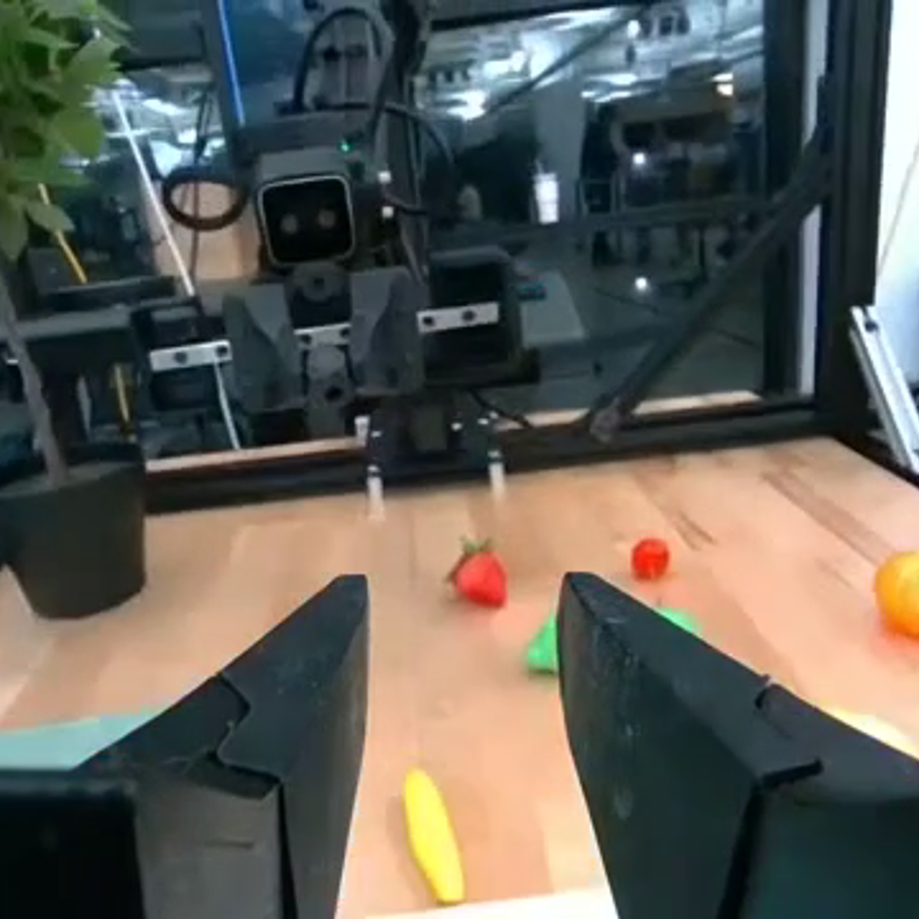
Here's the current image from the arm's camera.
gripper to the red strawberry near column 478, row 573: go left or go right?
right
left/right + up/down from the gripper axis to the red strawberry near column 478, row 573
right 4.2 cm, then down 18.3 cm
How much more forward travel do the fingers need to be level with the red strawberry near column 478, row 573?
36.9 cm
